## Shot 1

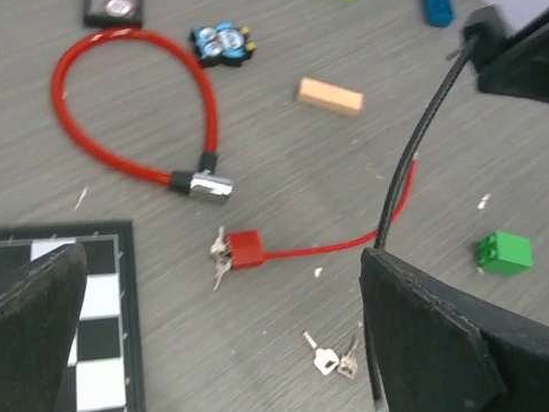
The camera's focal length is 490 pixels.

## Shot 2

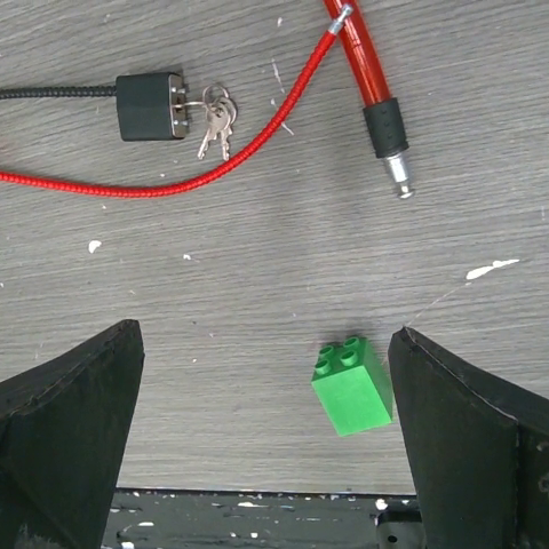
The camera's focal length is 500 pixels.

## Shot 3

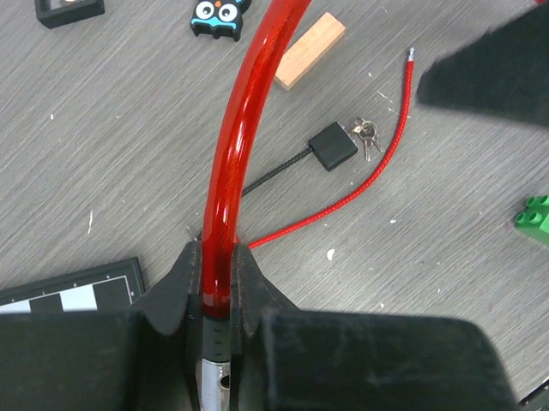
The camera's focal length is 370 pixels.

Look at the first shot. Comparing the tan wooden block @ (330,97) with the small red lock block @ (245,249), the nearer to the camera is the small red lock block.
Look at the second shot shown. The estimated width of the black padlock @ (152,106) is 35 millimetres.
